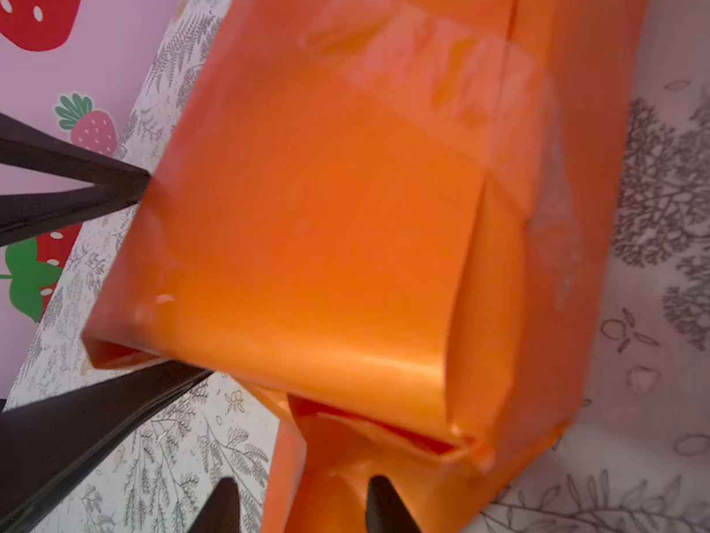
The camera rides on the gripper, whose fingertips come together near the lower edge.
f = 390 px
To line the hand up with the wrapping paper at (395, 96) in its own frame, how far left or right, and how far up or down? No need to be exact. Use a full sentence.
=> To center the wrapping paper at (395, 96) on the tool axis, the gripper moves 2 cm right and 8 cm up.
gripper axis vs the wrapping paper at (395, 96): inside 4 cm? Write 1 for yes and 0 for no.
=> 0
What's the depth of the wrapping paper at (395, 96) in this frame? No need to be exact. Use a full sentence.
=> The distance between the lens and the wrapping paper at (395, 96) is 8 cm.
